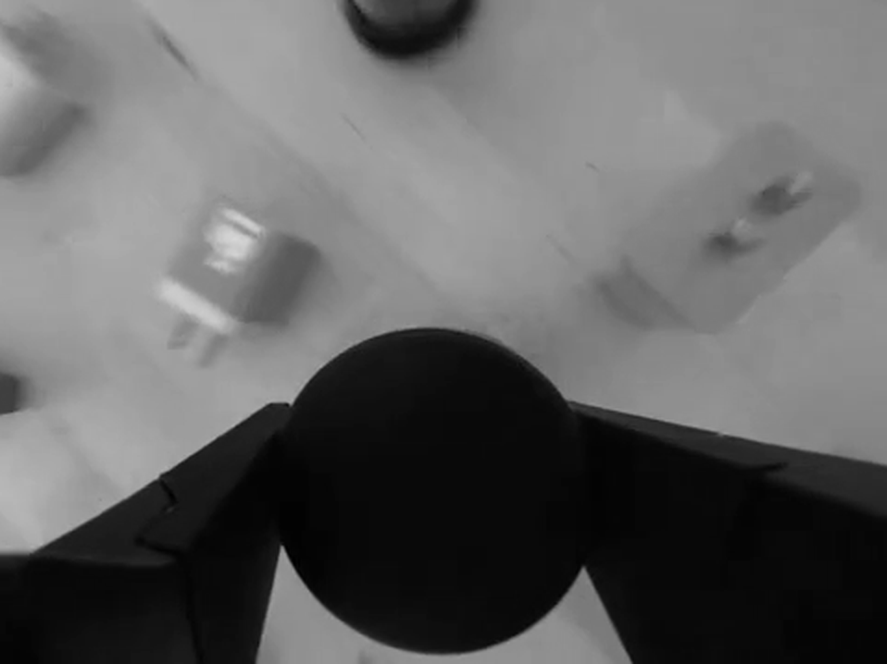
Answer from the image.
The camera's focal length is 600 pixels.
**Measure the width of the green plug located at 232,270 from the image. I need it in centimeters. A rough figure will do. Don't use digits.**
four centimetres

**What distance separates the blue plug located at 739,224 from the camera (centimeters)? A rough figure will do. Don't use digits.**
thirteen centimetres

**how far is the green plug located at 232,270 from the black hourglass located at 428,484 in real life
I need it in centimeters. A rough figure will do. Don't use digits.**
twelve centimetres

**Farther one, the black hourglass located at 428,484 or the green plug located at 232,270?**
the green plug

